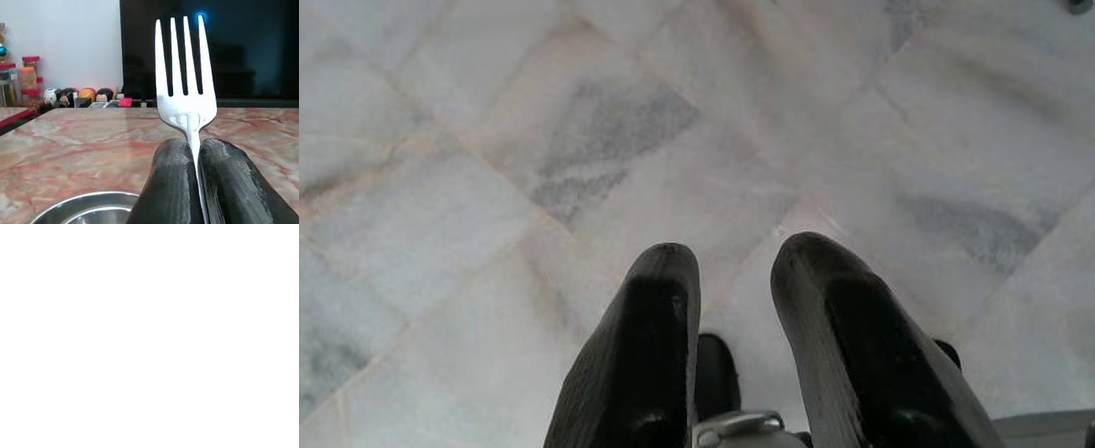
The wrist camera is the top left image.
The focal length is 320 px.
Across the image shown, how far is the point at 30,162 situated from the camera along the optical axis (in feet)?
2.155

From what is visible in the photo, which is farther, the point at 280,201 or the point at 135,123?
the point at 135,123

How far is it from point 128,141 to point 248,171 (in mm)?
693

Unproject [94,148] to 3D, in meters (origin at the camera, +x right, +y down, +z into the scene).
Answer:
(-0.125, 0.083, 0.721)

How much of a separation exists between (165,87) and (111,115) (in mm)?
888

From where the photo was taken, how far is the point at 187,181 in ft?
0.230

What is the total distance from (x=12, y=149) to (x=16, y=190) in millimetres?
235

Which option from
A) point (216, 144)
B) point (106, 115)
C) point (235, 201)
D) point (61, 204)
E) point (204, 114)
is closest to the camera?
point (235, 201)

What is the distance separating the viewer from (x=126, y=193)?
1.352ft

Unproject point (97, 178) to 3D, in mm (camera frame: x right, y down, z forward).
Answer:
(-94, 118, 565)

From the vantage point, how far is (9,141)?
0.803 m

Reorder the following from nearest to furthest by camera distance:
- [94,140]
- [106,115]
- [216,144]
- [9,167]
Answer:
[216,144] < [9,167] < [94,140] < [106,115]

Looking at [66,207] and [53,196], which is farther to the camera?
[53,196]

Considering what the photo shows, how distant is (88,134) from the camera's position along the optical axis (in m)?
0.830

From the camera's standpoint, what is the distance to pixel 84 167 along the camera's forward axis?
0.619 m

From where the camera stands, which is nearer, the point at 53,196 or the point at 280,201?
the point at 280,201

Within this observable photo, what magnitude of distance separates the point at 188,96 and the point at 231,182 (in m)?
0.057

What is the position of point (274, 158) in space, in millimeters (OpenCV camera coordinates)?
(248, 92, 614)

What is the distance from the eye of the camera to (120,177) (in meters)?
0.564

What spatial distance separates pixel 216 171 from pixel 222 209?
11mm

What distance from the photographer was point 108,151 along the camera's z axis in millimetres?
695

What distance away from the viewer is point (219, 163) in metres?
0.076
